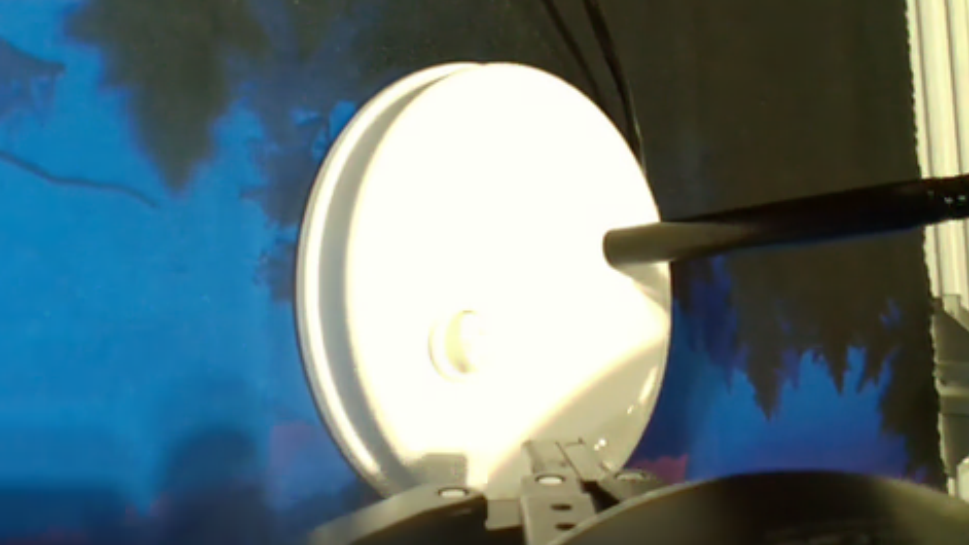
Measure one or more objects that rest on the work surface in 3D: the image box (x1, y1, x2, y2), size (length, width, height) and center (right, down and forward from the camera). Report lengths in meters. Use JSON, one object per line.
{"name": "white round lamp", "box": [296, 64, 671, 498], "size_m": [0.129, 0.123, 0.030], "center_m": [0.004, 0.000, 0.287]}

